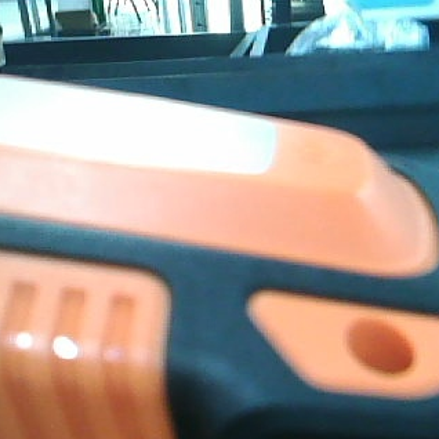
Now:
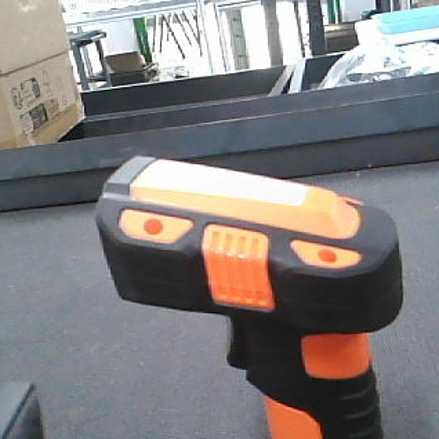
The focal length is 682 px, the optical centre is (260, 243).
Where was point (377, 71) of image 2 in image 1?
[346, 45]
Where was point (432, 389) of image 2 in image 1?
out of view
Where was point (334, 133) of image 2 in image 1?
[303, 103]
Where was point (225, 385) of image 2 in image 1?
out of view
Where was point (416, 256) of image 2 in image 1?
hidden
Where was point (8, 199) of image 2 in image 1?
out of view
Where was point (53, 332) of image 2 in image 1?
out of view
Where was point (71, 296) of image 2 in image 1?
out of view
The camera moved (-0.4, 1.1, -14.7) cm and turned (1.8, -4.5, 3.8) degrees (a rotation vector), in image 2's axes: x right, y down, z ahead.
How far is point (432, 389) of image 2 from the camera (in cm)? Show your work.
Same point in image 1: out of view, so can't triangulate
Depth ≈ 40.9 cm
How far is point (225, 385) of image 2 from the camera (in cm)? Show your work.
Same point in image 1: out of view, so can't triangulate
Depth ≈ 44.8 cm
